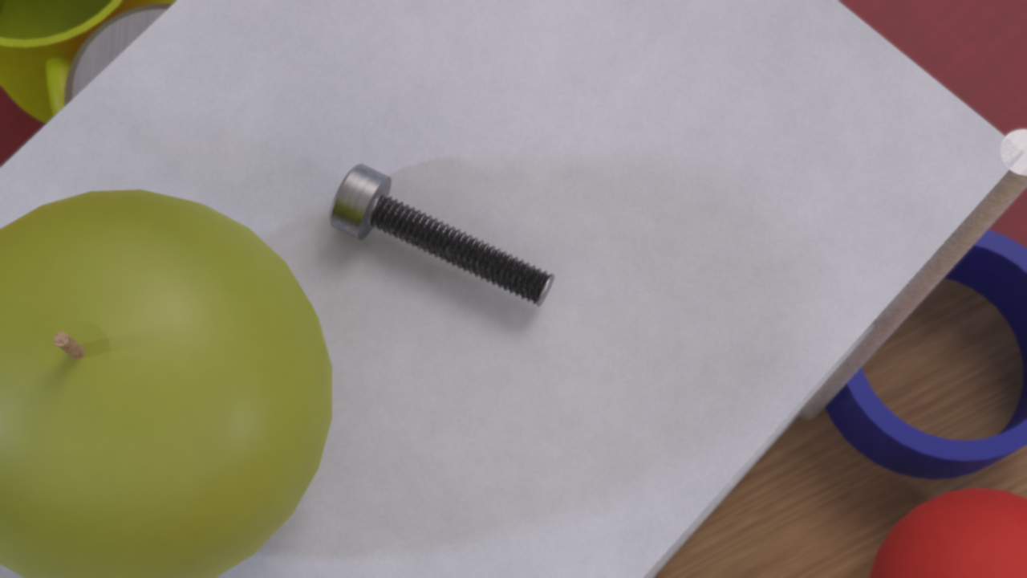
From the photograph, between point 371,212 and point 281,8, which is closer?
point 371,212

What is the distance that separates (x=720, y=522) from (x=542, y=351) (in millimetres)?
310

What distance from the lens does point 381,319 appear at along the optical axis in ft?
1.171

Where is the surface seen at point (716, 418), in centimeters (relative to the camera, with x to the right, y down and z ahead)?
(4.3, 2.8, 35.0)

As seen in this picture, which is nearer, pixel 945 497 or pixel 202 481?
pixel 202 481

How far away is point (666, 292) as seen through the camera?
14.08 inches

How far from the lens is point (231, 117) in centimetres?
36.9

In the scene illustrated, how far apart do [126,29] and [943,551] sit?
1.107 ft

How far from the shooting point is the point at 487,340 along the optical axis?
0.355 meters

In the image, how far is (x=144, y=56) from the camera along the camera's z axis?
373mm

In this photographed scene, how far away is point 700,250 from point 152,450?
13.4 cm

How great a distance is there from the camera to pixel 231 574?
34.3cm

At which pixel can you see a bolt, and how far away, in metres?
(379, 210), 0.352 metres

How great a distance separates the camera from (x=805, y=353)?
35.4cm

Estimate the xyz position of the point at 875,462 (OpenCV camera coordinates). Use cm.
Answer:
(14.3, 6.9, 64.9)

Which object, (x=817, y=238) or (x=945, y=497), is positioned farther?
(x=945, y=497)

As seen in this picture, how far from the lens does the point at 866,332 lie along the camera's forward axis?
0.506 meters

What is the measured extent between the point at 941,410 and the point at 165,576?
428 millimetres
